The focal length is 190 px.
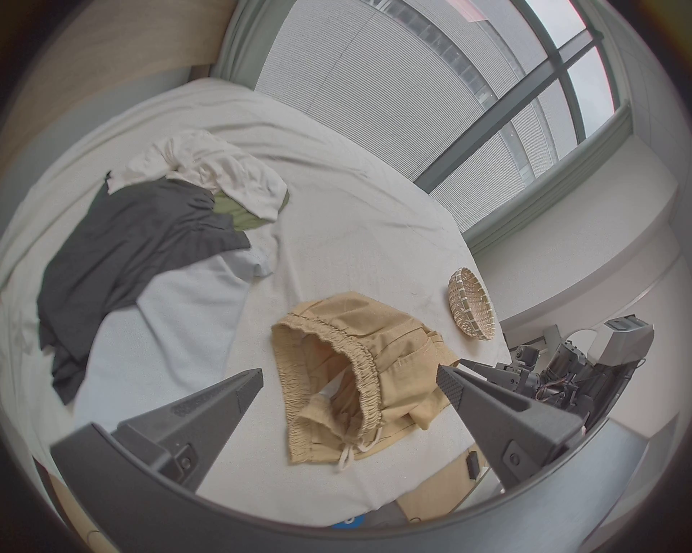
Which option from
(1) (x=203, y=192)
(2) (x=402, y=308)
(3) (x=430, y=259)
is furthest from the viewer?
(3) (x=430, y=259)

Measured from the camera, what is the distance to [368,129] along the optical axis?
3.238ft

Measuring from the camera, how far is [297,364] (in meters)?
0.24

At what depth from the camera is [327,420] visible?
208 millimetres

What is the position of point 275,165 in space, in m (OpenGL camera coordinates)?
(-0.185, 0.298, -0.434)

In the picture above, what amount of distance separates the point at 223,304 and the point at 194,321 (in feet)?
0.15

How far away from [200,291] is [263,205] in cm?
20.9

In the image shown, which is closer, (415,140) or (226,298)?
(226,298)

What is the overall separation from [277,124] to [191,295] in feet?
2.33

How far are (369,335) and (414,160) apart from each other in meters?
1.41

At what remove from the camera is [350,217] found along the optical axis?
1.649ft

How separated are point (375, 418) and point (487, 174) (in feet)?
5.67

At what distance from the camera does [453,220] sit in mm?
1392

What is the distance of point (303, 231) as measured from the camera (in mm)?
383

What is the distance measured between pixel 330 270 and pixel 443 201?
4.707 ft

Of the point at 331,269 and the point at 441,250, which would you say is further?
the point at 441,250

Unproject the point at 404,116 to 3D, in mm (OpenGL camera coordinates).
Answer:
(370, 1005, -918)

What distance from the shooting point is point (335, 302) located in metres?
0.28

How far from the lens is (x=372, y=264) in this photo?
458 millimetres

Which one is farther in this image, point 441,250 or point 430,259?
point 441,250

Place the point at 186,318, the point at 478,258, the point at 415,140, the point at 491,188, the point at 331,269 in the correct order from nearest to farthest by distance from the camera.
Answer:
the point at 186,318 → the point at 331,269 → the point at 415,140 → the point at 491,188 → the point at 478,258

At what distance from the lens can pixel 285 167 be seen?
1.474 feet

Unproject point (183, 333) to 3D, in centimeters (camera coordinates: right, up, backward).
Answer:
(-19.3, -6.8, -17.3)
